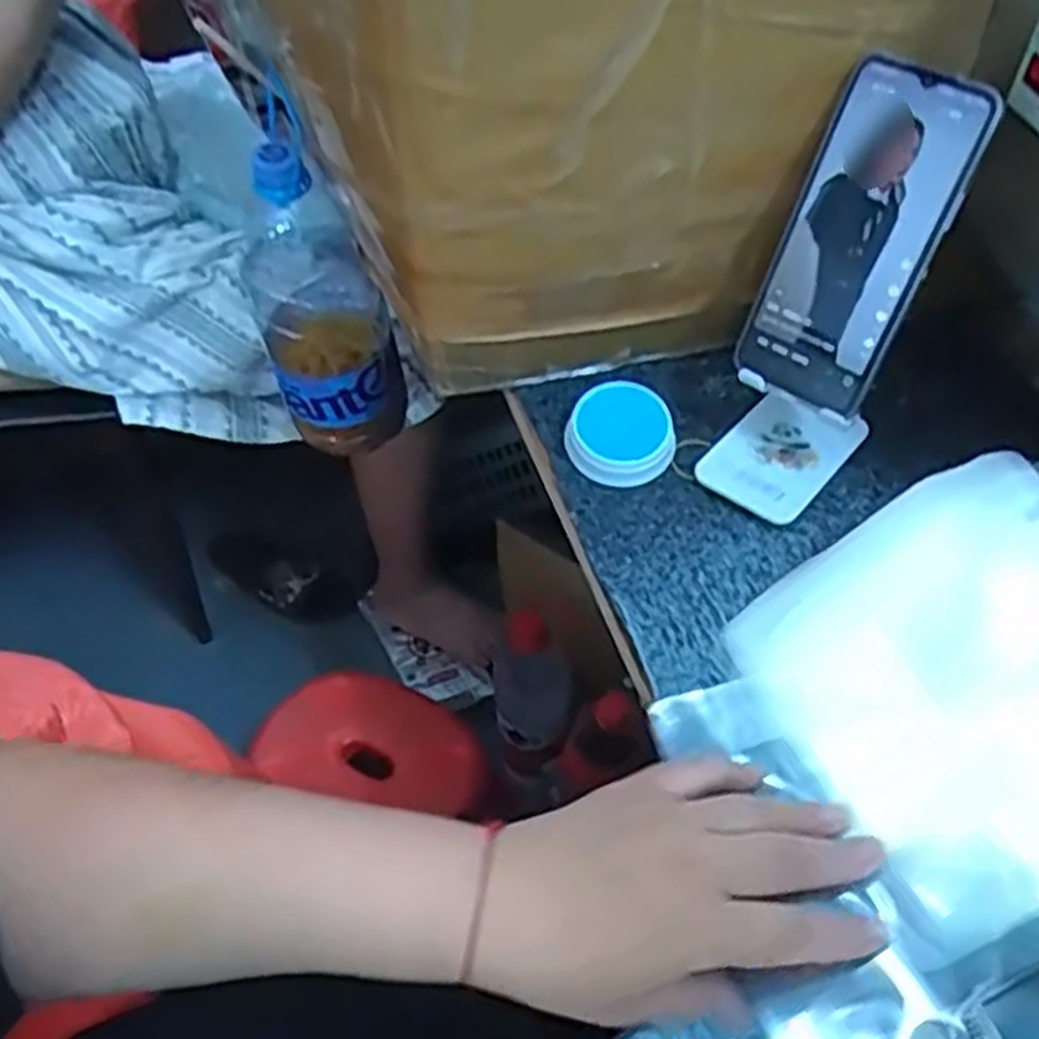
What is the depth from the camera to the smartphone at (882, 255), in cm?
47.7
